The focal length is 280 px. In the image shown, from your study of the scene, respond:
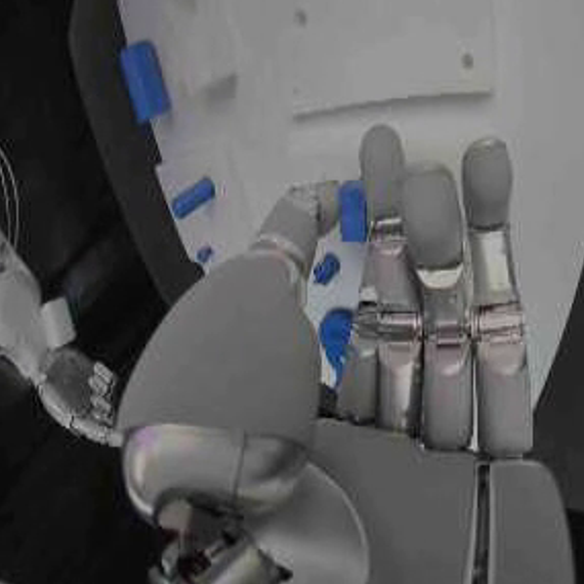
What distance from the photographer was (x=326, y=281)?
0.187 m

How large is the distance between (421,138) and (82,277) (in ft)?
4.257

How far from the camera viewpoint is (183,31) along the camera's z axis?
6.09 inches

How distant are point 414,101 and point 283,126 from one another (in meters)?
0.082

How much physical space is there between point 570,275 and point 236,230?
9.09 inches

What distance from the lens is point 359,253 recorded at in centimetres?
17.5

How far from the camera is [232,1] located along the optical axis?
0.140 meters

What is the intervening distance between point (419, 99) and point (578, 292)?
0.384ft

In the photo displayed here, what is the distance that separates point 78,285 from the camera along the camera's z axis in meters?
0.995

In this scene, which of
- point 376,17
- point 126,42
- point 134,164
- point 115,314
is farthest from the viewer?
point 115,314

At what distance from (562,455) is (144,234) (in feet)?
1.800

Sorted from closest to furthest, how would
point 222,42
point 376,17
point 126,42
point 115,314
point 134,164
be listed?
point 376,17
point 222,42
point 126,42
point 134,164
point 115,314

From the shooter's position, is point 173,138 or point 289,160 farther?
point 173,138

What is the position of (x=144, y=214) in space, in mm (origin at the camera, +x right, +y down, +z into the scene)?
(-217, -87, 377)

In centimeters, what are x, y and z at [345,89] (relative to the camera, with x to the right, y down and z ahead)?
(2.5, -8.0, 12.2)

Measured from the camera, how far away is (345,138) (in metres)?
0.139

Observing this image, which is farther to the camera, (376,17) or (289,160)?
(289,160)

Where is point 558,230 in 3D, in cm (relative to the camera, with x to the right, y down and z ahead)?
(12.3, -2.1, 9.1)

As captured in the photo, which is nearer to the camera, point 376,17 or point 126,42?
point 376,17

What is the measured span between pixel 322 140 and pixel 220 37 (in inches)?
3.58

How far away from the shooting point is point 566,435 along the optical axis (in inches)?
5.25

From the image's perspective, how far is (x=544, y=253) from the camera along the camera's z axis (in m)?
0.100

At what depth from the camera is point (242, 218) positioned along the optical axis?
21.8cm
